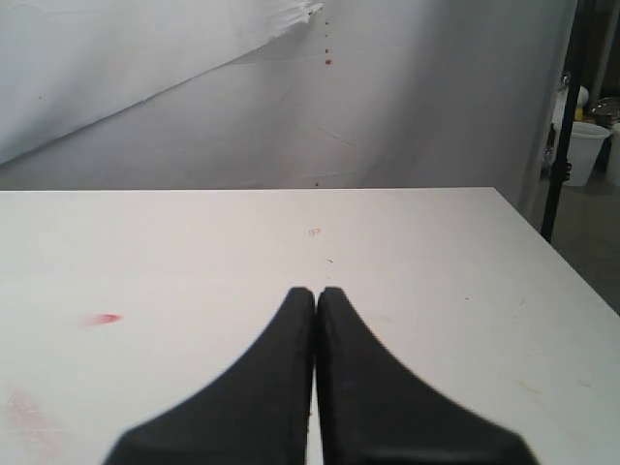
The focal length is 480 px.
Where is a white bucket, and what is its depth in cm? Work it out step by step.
Pixel: (588, 136)
Opposite edges: (581, 185), (592, 124)
Span in the image = sqrt((592 - 581)^2 + (185 - 124)^2) = 62 px
Actual span: about 36.1 cm
Depth = focal length * actual span / span in the image = 480 * 36.1 / 62 = 279.5 cm
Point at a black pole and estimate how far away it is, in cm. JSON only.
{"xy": [577, 46], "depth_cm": 88.0}
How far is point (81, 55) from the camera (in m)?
0.860
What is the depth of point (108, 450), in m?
0.320
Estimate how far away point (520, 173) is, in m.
1.045
